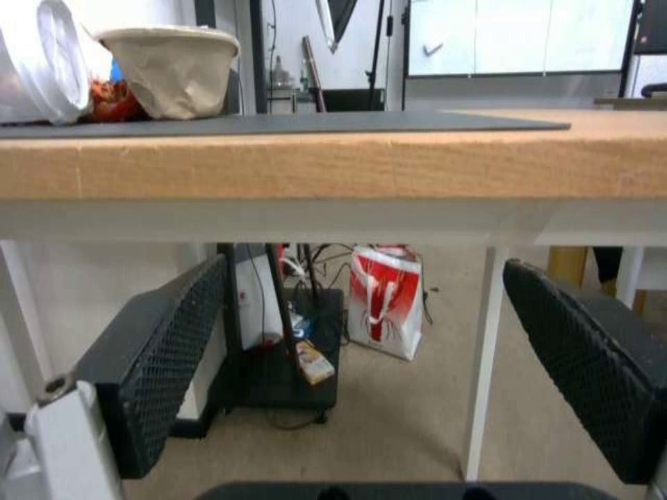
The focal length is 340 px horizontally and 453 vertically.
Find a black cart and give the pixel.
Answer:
(285, 347)

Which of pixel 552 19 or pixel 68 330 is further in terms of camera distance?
pixel 552 19

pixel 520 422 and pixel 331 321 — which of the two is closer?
pixel 520 422

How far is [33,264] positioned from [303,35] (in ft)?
7.278

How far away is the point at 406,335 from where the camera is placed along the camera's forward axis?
134.5 cm

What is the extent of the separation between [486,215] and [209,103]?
33.1 centimetres

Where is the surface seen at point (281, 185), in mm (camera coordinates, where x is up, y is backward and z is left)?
(22, -154, 24)

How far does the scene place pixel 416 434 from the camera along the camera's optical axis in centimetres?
106.3

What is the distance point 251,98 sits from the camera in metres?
1.357

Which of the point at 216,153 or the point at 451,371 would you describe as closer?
the point at 216,153

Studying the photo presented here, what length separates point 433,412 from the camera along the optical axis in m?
1.140

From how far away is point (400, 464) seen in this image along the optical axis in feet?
3.190

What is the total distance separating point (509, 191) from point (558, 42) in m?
2.794

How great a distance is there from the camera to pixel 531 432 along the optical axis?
1052 millimetres

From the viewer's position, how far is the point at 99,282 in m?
0.951

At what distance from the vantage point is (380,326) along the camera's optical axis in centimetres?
136.7

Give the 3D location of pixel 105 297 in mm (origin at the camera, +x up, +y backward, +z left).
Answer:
(-100, -961, 658)

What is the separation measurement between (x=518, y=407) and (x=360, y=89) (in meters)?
2.111

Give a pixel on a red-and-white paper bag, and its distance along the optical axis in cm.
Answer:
(385, 309), 133.6 cm
